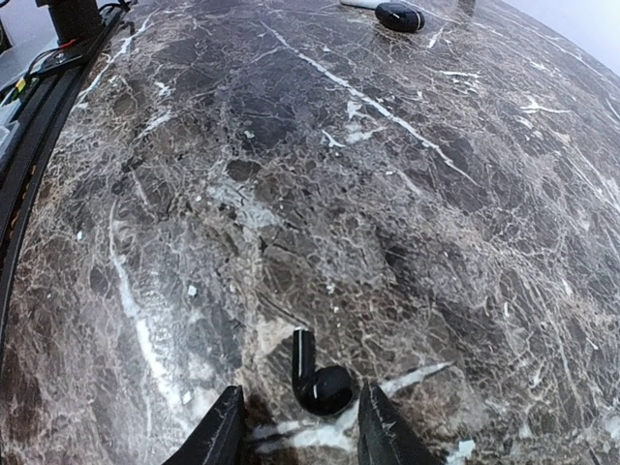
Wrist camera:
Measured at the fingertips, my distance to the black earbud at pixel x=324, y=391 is 0.4 inches.
